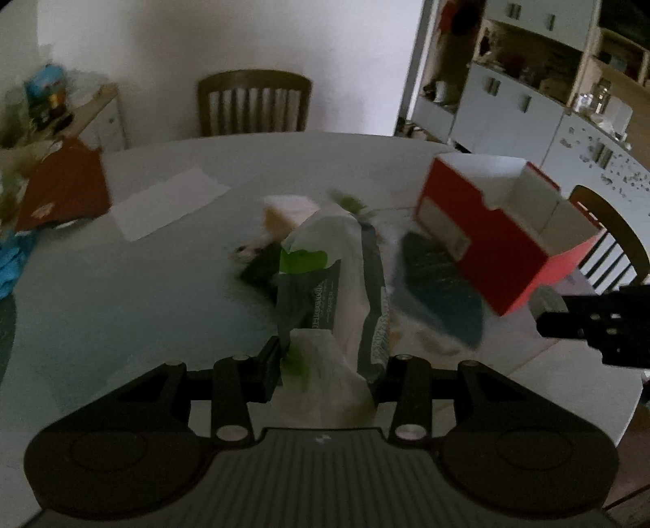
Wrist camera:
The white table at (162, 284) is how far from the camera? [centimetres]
29.9 centimetres
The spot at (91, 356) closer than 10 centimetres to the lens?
nope
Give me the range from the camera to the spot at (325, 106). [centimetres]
120.8 centimetres
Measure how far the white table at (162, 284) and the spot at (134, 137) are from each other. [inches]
42.3 inches
